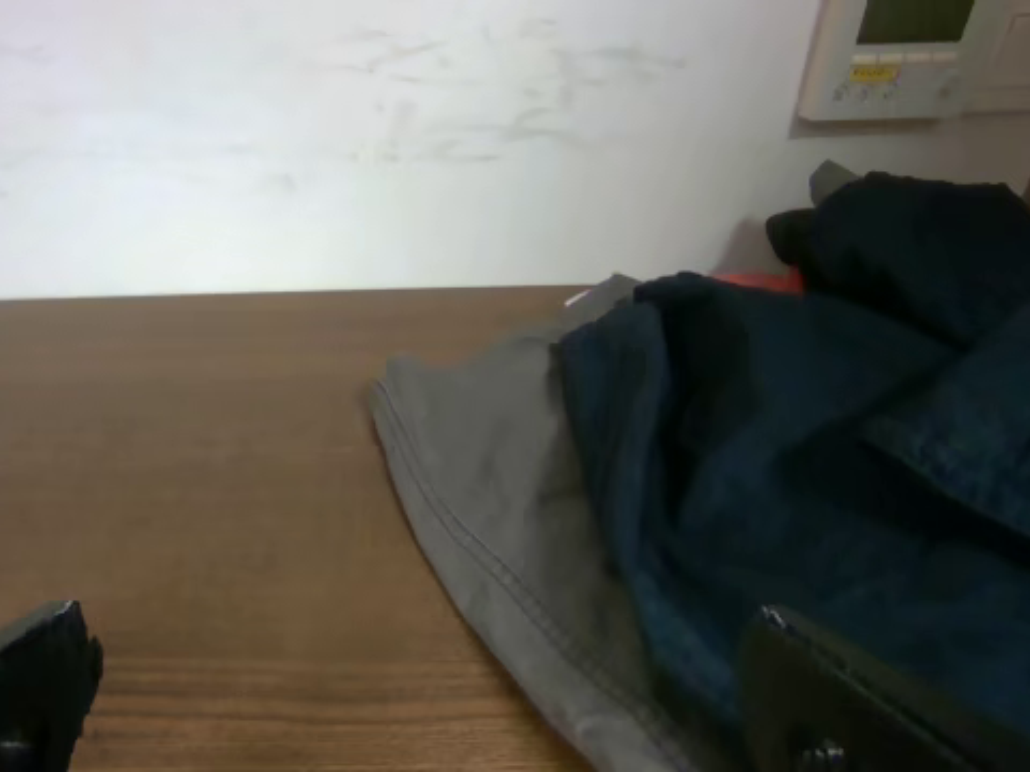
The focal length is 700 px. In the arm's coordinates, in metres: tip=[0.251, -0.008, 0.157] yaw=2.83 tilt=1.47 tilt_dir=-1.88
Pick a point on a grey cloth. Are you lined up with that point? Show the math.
Grey cloth: at (471, 421)
Where the gripper would land if lowered vertically: below the image
Error right in the image ≈ 0.028 m
Error up in the image ≈ 0.291 m
Image right, in the arm's axes = (cos(yaw), sin(yaw)) = (cos(2.83), sin(2.83)) = (-0.952, 0.307)
Image up, in the arm's axes = (-sin(yaw), cos(yaw)) = (-0.307, -0.952)
Move = error right · image right + error up · image up = 0.028 · (-0.952, 0.307) + 0.291 · (-0.307, -0.952) = (-0.116, -0.268) m
New position = tip + move = (0.251, -0.008) + (-0.116, -0.268) = (0.135, -0.276) m
Distance to move = √((-0.116)² + (-0.268)²) = 0.292 m
Lined up (within 0.02 m)? 0.292 ≥ 0.02, so no
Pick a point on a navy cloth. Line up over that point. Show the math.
Navy cloth: at (842, 436)
Where the gripper would land if lowered vertically: below the image
Error right in the image ≈ 0.207 m
Error up in the image ≈ 0.220 m
Image right, in the arm's axes = (cos(yaw), sin(yaw)) = (cos(2.83), sin(2.83)) = (-0.952, 0.307)
Image up, in the arm's axes = (-sin(yaw), cos(yaw)) = (-0.307, -0.952)
Move = error right · image right + error up · image up = 0.207 · (-0.952, 0.307) + 0.220 · (-0.307, -0.952) = (-0.265, -0.146) m
New position = tip + move = (0.251, -0.008) + (-0.265, -0.146) = (-0.014, -0.154) m
Distance to move = √((-0.265)² + (-0.146)²) = 0.303 m
Lined up before the move (within 0.02 m)? 0.303 ≥ 0.02, so no
